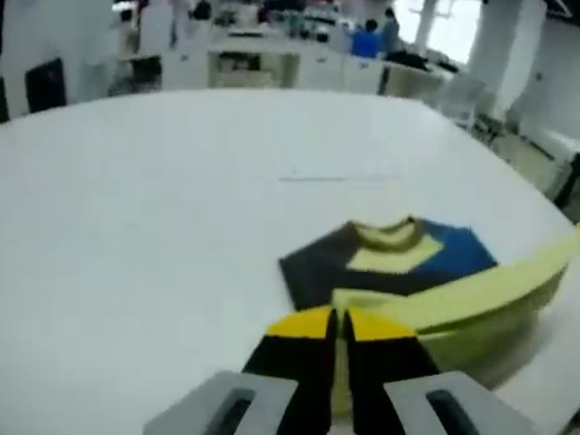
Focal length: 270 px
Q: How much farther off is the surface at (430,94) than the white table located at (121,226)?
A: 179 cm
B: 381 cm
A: A: 179 cm
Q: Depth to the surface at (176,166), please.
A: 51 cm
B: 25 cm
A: A: 51 cm
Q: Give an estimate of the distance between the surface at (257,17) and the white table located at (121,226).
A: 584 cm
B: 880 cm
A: A: 584 cm
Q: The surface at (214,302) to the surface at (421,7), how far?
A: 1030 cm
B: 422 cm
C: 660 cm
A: C: 660 cm
